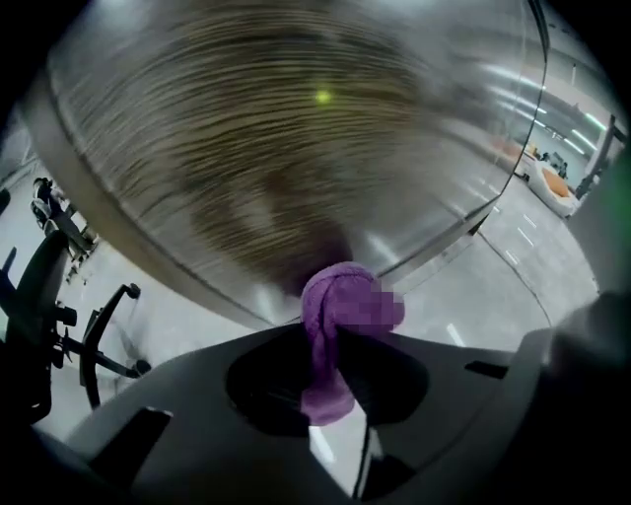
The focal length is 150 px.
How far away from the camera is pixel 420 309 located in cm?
34.6

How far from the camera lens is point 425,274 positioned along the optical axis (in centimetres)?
39.2

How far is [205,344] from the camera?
308mm

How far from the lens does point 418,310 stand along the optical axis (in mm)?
346

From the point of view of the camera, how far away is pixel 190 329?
1.086 ft

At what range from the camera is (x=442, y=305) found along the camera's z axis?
34.5cm

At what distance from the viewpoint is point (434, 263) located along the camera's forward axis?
408mm
